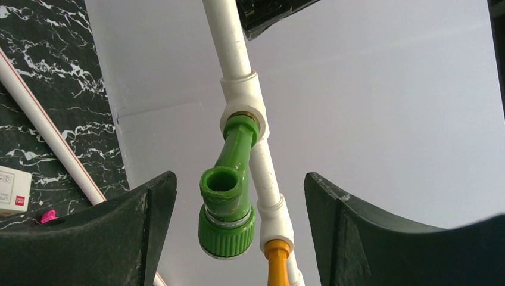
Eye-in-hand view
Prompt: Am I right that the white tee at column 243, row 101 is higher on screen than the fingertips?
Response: yes

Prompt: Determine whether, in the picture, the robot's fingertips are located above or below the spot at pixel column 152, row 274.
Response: above

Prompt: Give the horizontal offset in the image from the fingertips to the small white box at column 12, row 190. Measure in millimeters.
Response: left 309 mm

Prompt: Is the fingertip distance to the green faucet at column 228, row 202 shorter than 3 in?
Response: yes

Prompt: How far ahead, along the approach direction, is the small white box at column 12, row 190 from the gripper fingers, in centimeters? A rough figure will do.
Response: approx. 9 cm

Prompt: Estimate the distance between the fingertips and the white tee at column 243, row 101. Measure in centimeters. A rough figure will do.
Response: approx. 8 cm

